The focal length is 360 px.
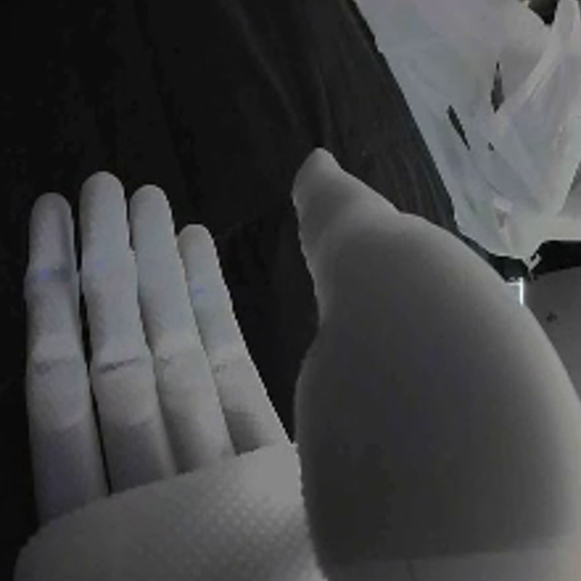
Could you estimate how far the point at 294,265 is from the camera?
0.783 meters

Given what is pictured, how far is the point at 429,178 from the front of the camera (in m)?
1.616

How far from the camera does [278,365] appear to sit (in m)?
0.719

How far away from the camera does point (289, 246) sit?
2.549 feet
